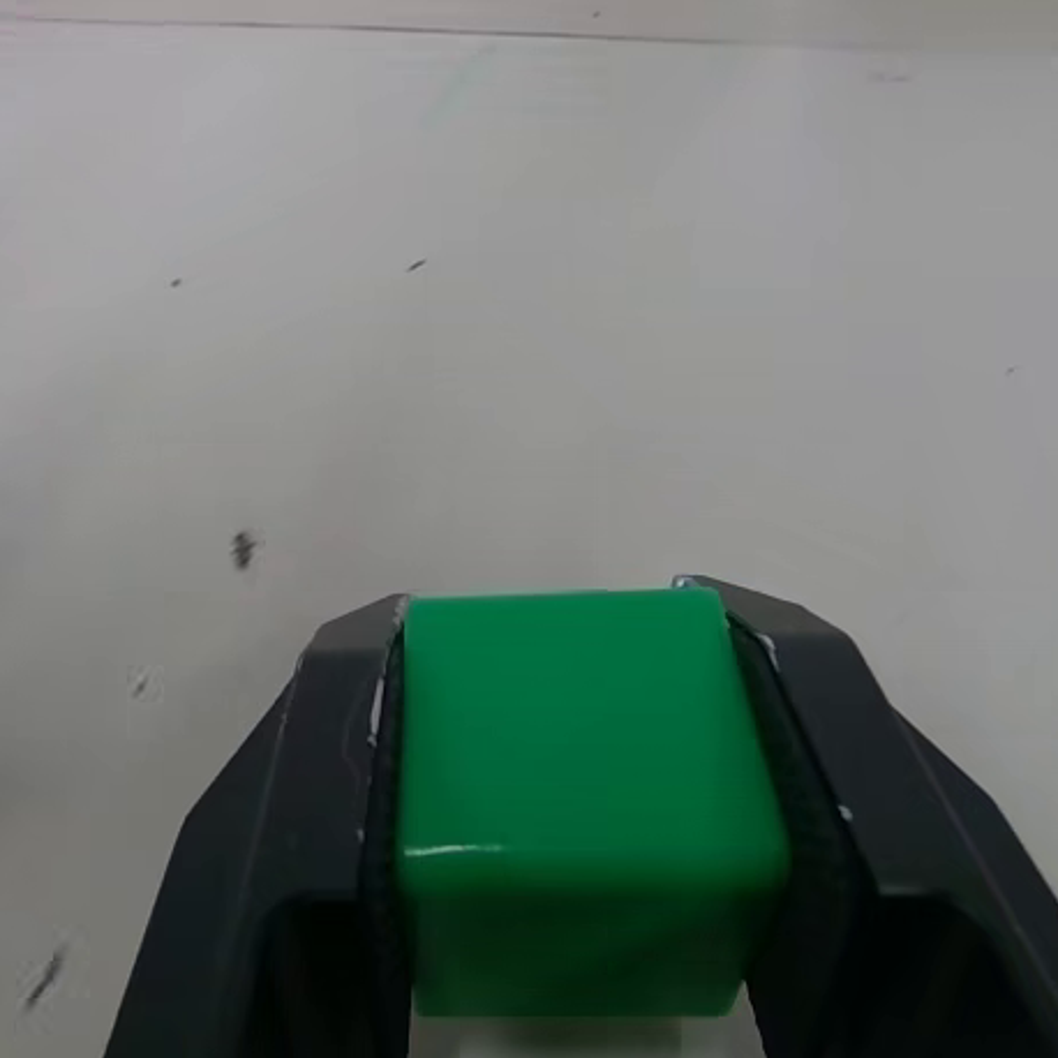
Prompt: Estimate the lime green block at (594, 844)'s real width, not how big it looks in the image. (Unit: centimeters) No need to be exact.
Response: That'd be about 3 cm.

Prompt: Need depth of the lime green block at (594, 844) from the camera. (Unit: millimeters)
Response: Its depth is about 64 mm.

